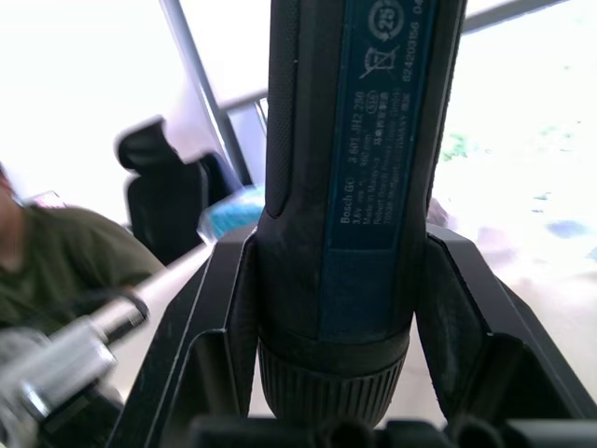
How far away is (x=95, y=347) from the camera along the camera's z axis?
203 millimetres

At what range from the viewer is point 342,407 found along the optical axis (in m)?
0.081

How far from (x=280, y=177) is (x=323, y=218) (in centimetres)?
1.1

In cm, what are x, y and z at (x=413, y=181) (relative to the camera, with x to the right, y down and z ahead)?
(2.1, -0.7, 6.6)

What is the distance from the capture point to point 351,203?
66 millimetres

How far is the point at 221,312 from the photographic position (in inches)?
2.42

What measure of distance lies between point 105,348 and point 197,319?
0.609ft

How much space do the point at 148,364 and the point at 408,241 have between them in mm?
50

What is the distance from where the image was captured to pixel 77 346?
7.80 inches

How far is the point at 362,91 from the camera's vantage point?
0.197 ft

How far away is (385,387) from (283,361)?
24 millimetres

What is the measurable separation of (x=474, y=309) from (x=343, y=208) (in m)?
0.028

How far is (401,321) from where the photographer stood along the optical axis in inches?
3.08

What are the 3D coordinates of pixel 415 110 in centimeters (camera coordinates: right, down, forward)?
(2.0, -1.9, 6.2)

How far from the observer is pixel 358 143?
0.063m

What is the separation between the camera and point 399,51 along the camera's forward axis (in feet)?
0.193

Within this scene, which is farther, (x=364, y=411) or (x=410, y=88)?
(x=364, y=411)

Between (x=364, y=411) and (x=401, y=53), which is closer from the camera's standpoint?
(x=401, y=53)

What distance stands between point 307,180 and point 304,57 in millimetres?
21

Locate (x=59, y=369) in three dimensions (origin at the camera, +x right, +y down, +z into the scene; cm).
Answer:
(-12.4, 7.6, 18.8)
